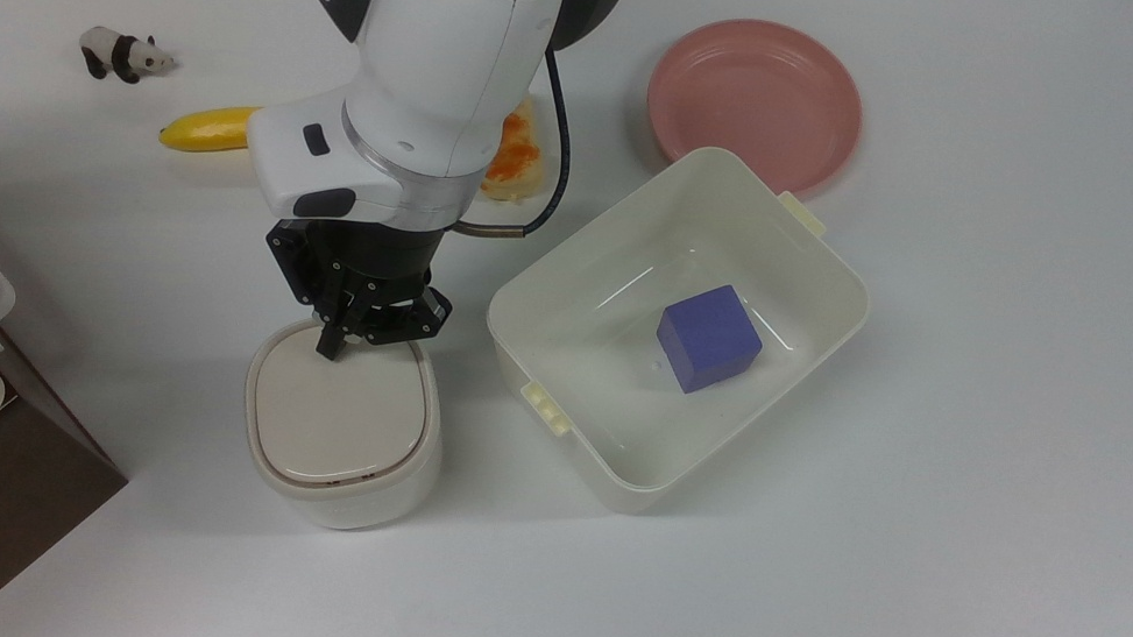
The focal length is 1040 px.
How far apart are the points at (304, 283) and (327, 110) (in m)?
0.158
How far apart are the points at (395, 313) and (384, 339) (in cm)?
2.0
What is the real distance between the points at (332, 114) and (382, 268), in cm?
9.8
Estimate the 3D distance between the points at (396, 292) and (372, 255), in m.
0.057
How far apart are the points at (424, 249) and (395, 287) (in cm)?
5.1
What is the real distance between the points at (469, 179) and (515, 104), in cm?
5.5
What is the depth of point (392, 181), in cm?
54.5
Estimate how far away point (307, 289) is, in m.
0.684
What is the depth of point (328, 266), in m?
0.647
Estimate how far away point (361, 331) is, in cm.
69.8
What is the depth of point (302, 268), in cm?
67.8
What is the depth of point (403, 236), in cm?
59.0
